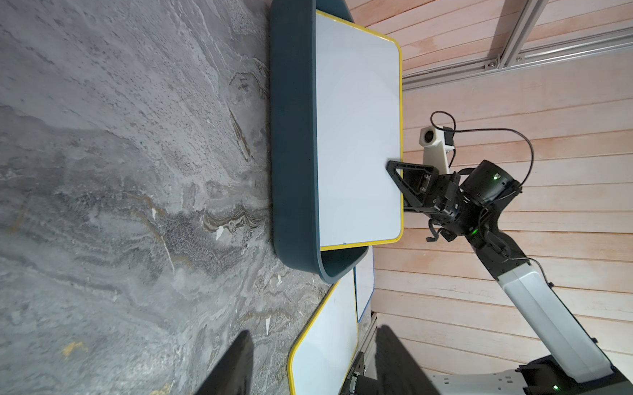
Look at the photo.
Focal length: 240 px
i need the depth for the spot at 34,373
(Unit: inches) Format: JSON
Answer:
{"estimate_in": 4.6}
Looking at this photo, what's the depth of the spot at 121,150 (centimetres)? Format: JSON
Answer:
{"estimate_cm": 15.4}
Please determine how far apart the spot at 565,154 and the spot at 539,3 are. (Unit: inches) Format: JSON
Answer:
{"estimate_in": 15.0}
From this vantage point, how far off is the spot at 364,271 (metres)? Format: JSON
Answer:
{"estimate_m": 0.683}
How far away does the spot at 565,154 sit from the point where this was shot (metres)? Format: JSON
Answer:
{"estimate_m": 0.644}
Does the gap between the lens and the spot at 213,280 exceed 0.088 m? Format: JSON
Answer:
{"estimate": true}
